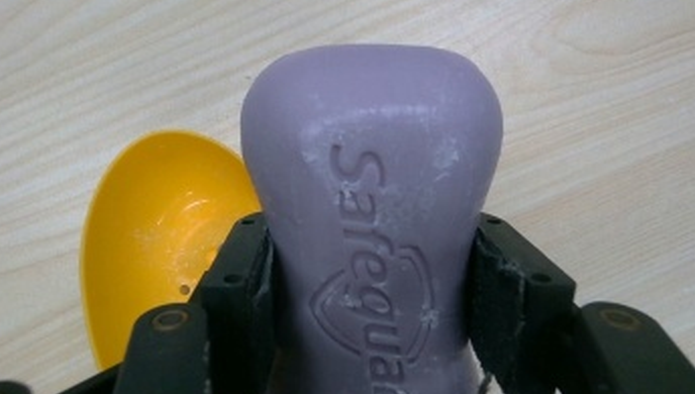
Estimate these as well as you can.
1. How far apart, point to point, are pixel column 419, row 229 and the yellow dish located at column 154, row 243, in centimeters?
13 centimeters
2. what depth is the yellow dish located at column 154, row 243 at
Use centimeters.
16 centimeters
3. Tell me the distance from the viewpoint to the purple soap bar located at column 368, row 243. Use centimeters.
7 centimeters
